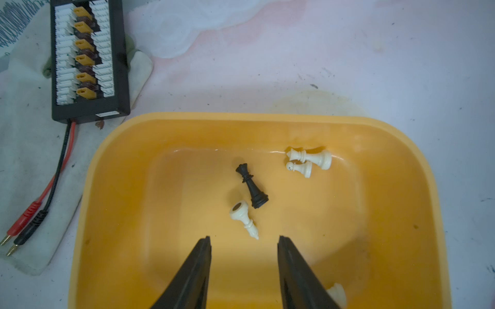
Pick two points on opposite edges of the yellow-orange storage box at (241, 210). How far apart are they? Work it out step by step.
Physical size ≈ 24.7 cm
Opposite edges: (80, 210), (440, 210)
Apparent size = 440 − 80 = 360 px
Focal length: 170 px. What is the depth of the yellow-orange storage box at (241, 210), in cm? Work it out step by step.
Distance = focal length × physical size / apparent size = 170 × 24.7 / 360 = 11.7 cm
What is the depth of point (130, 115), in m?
0.195
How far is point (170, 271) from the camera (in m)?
0.170
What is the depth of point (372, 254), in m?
0.164
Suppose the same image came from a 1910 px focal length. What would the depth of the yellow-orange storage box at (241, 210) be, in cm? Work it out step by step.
Distance = focal length × physical size / apparent size = 1910 × 24.7 / 360 = 131.0 cm
